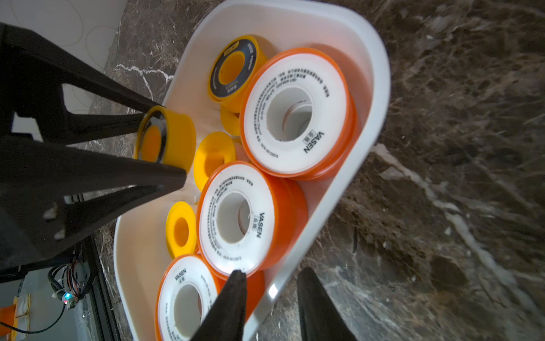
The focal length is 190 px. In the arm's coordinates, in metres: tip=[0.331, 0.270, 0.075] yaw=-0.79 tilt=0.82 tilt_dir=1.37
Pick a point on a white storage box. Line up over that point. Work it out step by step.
White storage box: at (326, 27)
Going straight down, the gripper lands at: (272, 278)
Offset right in the image ≈ 0.032 m
Offset up in the image ≈ 0.120 m
Image right, in the arm's axes = (cos(yaw), sin(yaw)) = (cos(-0.79), sin(-0.79)) = (0.704, -0.710)
Image up, in the arm's axes = (-sin(yaw), cos(yaw)) = (0.710, 0.704)
Move = offset right × image right + offset up × image up = 0.032 × (0.704, -0.710) + 0.120 × (0.710, 0.704) = (0.108, 0.062) m
Goal = tip + move = (0.331, 0.270) + (0.108, 0.062) = (0.439, 0.332) m
Distance to move = √(0.108² + 0.062²) = 0.125 m
Lined up already (within 0.02 m)? 0.125 ≥ 0.02, so no
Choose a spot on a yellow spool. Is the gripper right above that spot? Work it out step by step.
Yellow spool: at (167, 136)
Going straight down, the gripper lands at: (272, 278)
Offset right in the image ≈ -0.068 m
Offset up in the image ≈ 0.074 m
Image right, in the arm's axes = (cos(yaw), sin(yaw)) = (cos(-0.79), sin(-0.79)) = (0.704, -0.710)
Image up, in the arm's axes = (-sin(yaw), cos(yaw)) = (0.710, 0.704)
Move = offset right × image right + offset up × image up = -0.068 × (0.704, -0.710) + 0.074 × (0.710, 0.704) = (0.005, 0.100) m
Goal = tip + move = (0.331, 0.270) + (0.005, 0.100) = (0.336, 0.370) m
Distance to move = √(0.005² + 0.100²) = 0.100 m
Lined up (within 0.02 m)? 0.100 ≥ 0.02, so no
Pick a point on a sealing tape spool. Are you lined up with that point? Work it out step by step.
Sealing tape spool: at (315, 116)
Going straight down, the gripper lands at: (272, 278)
Offset right in the image ≈ 0.021 m
Offset up in the image ≈ 0.081 m
Image right, in the arm's axes = (cos(yaw), sin(yaw)) = (cos(-0.79), sin(-0.79)) = (0.704, -0.710)
Image up, in the arm's axes = (-sin(yaw), cos(yaw)) = (0.710, 0.704)
Move = offset right × image right + offset up × image up = 0.021 × (0.704, -0.710) + 0.081 × (0.710, 0.704) = (0.072, 0.042) m
Goal = tip + move = (0.331, 0.270) + (0.072, 0.042) = (0.403, 0.312) m
Distance to move = √(0.072² + 0.042²) = 0.083 m
Lined up (within 0.02 m)? 0.083 ≥ 0.02, so no
